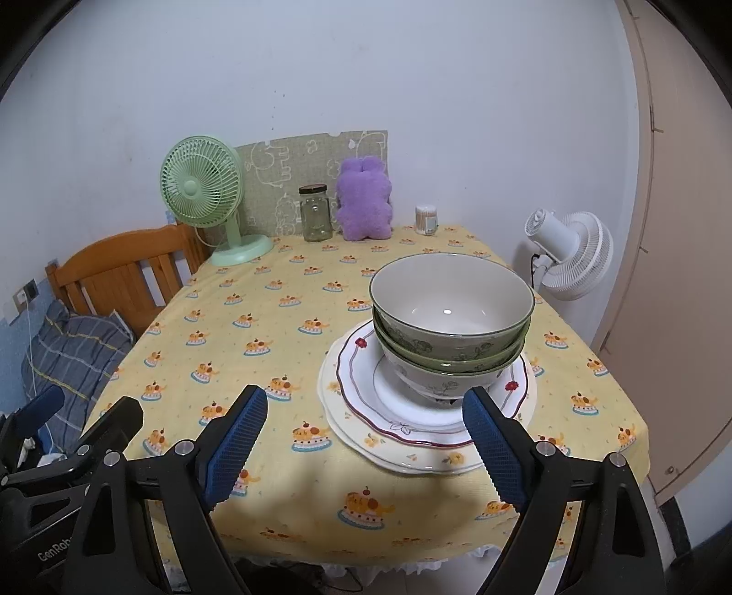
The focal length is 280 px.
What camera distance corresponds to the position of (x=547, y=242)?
2.081ft

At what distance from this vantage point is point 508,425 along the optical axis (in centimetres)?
8.0

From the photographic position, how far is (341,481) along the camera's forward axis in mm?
205

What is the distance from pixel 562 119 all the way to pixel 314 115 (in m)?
0.79

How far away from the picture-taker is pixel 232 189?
1.646 ft

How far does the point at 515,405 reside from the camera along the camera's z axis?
199 mm

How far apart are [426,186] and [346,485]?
0.74 m

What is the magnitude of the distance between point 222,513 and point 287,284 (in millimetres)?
401

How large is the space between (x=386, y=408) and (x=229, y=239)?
61.1 cm

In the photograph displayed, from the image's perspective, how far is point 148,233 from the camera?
2.221ft

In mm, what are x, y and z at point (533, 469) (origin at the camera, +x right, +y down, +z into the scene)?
(49, 45, 62)

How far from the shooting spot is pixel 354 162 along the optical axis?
25.78 inches

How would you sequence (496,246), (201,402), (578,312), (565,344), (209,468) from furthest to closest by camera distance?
(578,312) > (496,246) > (565,344) > (201,402) > (209,468)

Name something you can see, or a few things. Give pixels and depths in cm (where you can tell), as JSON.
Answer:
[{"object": "purple plush toy", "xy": [365, 199], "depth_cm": 63.5}, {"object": "green desk fan", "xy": [206, 197], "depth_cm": 48.4}, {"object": "lidded glass jar", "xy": [316, 213]}]

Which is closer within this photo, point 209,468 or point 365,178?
point 209,468

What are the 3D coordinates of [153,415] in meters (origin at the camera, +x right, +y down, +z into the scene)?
(-0.254, 0.123, 0.255)

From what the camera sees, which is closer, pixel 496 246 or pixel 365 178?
pixel 365 178

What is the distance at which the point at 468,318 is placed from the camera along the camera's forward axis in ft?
0.79
